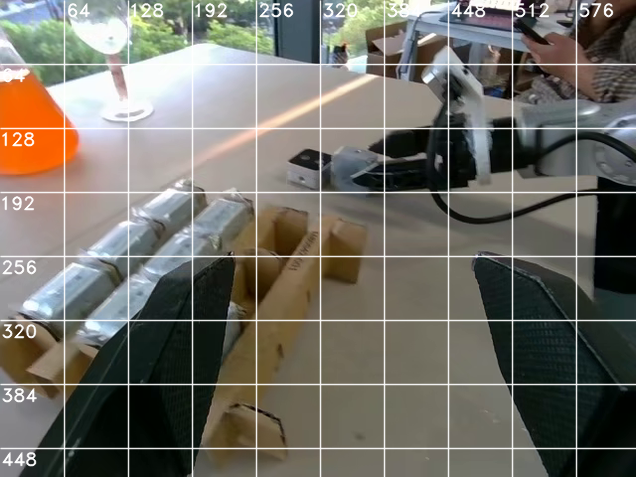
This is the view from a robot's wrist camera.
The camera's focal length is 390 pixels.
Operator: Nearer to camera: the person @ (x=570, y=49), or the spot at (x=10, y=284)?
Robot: the spot at (x=10, y=284)
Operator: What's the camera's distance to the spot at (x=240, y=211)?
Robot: 282 mm
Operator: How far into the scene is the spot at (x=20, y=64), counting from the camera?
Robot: 365 mm
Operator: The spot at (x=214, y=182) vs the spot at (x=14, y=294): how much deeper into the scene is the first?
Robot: 126 mm
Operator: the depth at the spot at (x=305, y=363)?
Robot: 233 mm
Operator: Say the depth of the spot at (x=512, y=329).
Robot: 82 mm
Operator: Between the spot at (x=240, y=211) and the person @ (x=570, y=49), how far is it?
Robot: 961 mm
